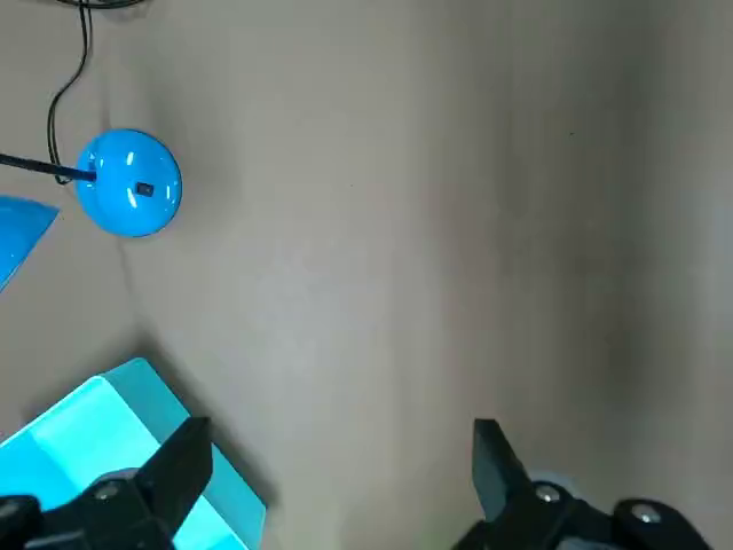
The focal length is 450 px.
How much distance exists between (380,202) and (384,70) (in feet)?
0.548

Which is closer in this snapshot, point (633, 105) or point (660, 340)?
point (633, 105)

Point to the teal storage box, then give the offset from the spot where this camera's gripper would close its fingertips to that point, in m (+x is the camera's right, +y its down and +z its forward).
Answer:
(69,448), offset (-0.440, 0.200, 0.504)

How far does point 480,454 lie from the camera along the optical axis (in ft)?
0.426

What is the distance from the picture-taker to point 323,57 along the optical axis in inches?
22.31

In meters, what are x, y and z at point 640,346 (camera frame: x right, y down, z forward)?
(0.381, 0.091, 0.617)

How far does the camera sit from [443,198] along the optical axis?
1.941ft

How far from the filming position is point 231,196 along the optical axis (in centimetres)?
60.0

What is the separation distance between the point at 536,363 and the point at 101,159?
2.122ft

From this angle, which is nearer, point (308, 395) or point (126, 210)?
point (126, 210)

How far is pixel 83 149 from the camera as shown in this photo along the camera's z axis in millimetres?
596

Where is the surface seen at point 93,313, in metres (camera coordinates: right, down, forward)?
(-0.395, 0.046, 0.633)

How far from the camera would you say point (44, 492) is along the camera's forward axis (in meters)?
0.630

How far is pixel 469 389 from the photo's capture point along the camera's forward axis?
0.634 m

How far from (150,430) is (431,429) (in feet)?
1.237

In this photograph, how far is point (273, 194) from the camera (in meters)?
0.598

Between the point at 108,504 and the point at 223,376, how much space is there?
22.76 inches
